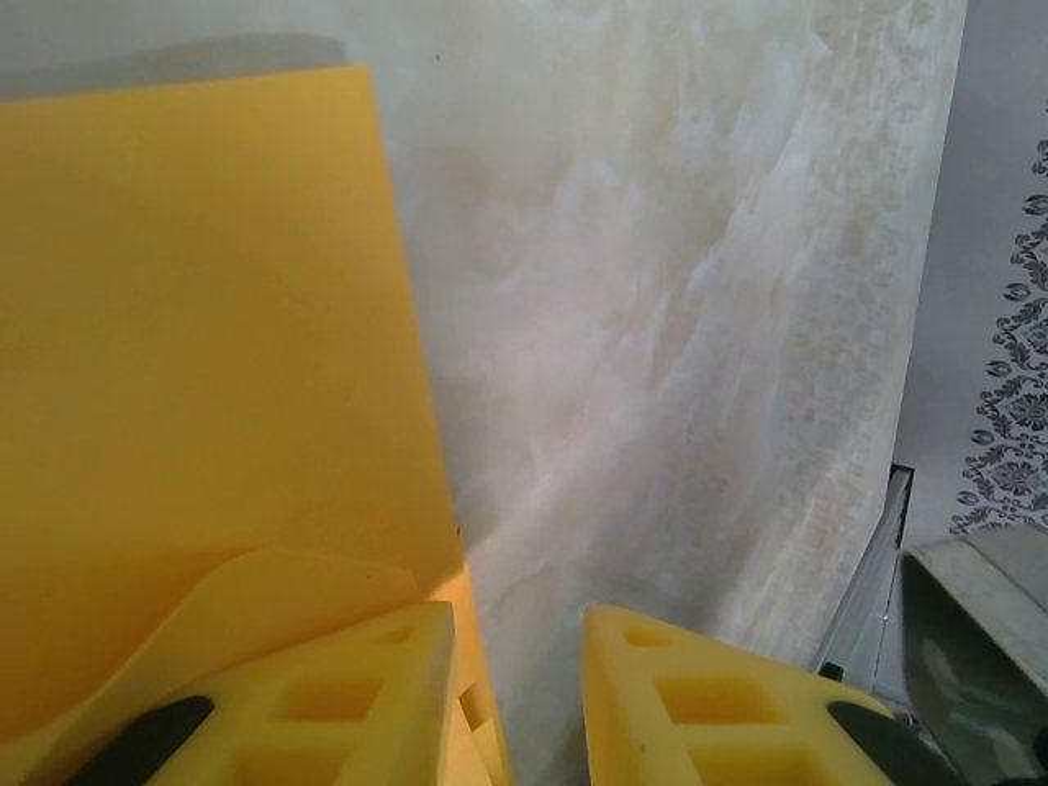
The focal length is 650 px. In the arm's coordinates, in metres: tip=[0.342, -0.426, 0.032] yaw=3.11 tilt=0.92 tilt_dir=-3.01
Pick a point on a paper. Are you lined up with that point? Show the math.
Paper: at (197, 328)
Going straight down, the gripper lands at: (456, 601)
Gap right in the image ≈ -0.033 m
Gap up in the image ≈ 0.049 m
Image right, in the arm's axes = (cos(yaw), sin(yaw)) = (cos(3.11), sin(3.11)) = (-1.000, 0.032)
Image up, in the arm's axes = (-sin(yaw), cos(yaw)) = (-0.032, -1.000)
Move = gap right × image right + gap up × image up = -0.033 × (-1.000, 0.032) + 0.049 × (-0.032, -1.000) = (0.031, -0.050) m
Target = tip + move = (0.342, -0.426) + (0.031, -0.050) = (0.373, -0.476) m
Distance to move = √(0.031² + (-0.050)²) = 0.059 m
Lined up (within 0.02 m)? 0.059 ≥ 0.02, so no
